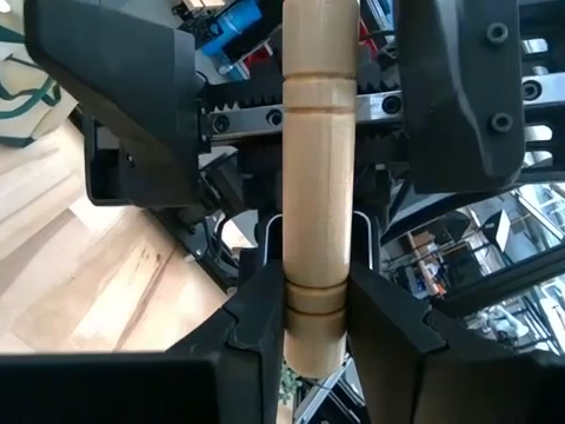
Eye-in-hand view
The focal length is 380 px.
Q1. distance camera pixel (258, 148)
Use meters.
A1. 0.156 m

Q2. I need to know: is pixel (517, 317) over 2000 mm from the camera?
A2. yep

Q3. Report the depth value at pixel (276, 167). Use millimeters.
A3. 157 mm

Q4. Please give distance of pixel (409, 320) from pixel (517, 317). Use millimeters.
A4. 5265 mm

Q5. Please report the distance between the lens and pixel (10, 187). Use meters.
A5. 0.386 m

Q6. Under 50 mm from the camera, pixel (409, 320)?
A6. nope

